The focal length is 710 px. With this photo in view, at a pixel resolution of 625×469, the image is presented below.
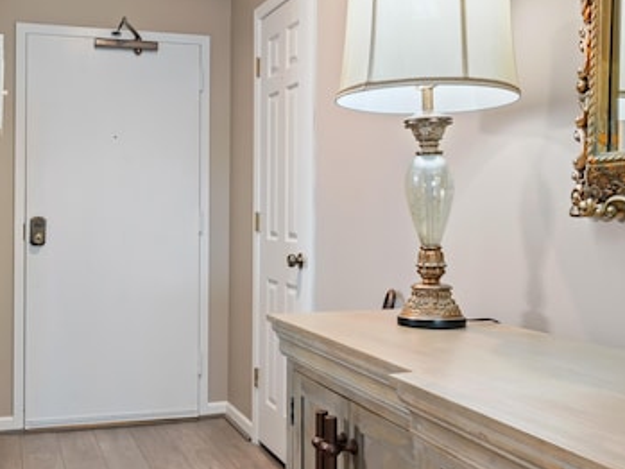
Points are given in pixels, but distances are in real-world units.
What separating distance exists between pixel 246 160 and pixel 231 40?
754 mm

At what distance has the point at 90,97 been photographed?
11.9ft

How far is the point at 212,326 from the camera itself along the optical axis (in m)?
3.91

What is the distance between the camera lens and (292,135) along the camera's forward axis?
3.05 metres

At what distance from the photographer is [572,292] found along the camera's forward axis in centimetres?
155

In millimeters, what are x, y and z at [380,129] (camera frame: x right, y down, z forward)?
(219, -344, 2346)

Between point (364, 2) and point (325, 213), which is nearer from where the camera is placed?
point (364, 2)

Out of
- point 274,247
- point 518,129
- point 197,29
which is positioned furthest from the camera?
point 197,29

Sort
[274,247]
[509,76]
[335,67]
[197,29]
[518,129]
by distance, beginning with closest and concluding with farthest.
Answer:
[509,76] → [518,129] → [335,67] → [274,247] → [197,29]

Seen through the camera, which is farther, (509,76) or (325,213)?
(325,213)

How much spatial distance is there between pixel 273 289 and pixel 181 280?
766mm

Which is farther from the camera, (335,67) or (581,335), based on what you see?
(335,67)

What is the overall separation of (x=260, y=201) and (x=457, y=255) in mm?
1659

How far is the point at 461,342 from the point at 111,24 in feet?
9.78

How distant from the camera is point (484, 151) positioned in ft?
6.03

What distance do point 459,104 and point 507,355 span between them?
0.68 meters

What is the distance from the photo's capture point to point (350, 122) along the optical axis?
8.38 feet

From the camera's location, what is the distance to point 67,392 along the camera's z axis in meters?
3.61

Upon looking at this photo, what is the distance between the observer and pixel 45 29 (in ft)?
11.5

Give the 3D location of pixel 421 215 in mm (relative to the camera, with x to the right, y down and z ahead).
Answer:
(232, -41, 1553)

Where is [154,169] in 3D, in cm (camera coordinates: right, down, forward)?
(-85, -35, 376)

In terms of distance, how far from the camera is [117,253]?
369cm

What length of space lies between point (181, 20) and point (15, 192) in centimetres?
129
